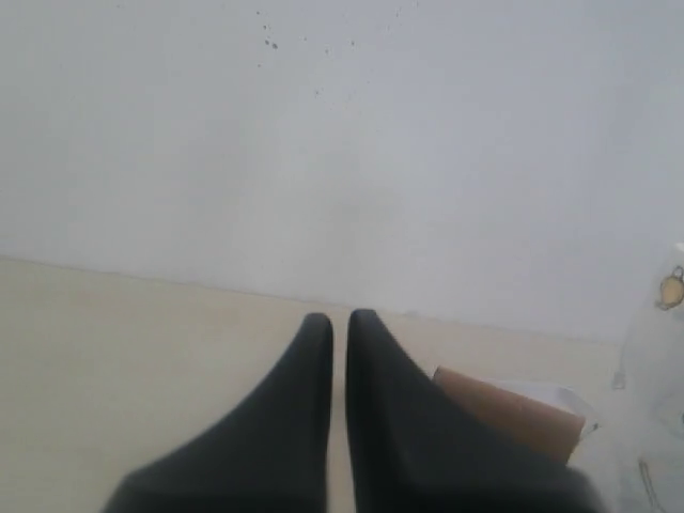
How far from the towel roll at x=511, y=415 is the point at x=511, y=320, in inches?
It's about 12.9 in.
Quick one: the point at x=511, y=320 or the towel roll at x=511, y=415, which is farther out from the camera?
the point at x=511, y=320
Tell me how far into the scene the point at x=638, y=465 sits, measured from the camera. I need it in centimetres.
The depth is 29.3 cm.
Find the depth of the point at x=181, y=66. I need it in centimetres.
59.9 cm.
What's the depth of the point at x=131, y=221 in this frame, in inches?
25.4 in.
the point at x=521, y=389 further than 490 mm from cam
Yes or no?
yes
